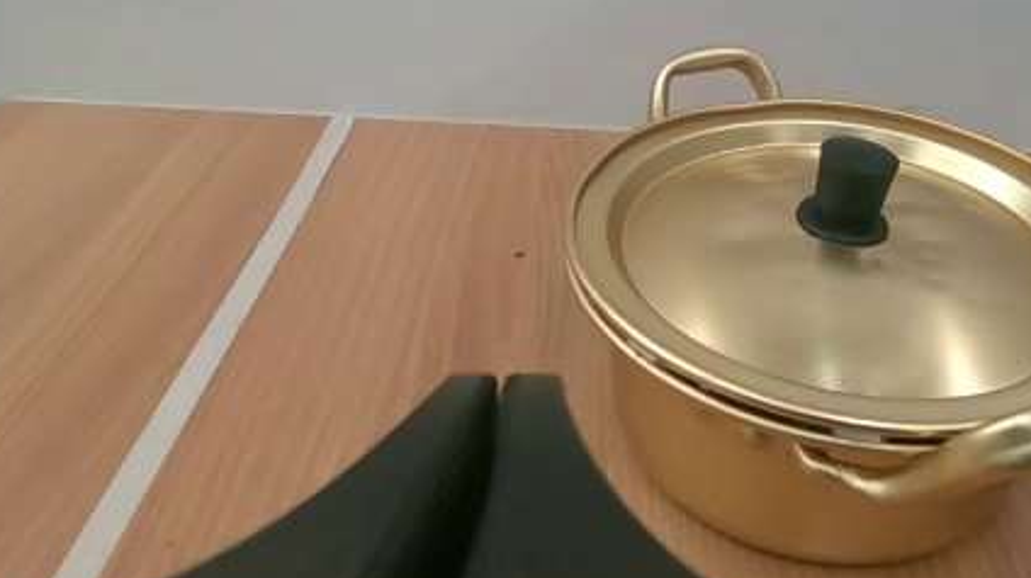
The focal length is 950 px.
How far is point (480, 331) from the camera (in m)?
0.354
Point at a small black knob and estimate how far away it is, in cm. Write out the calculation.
Position in the image: (849, 193)
Opposite edges: (835, 244), (869, 141)
Apparent size = √((869 - 835)² + (244 - 141)²) = 108 px
True size ≈ 3.2 cm
Depth = focal length · true size / apparent size = 950 · 3.2 / 108 = 28.1 cm
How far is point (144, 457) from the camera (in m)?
0.296
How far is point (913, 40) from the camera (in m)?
0.465
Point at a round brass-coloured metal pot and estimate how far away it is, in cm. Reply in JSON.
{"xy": [781, 486], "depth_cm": 24.4}
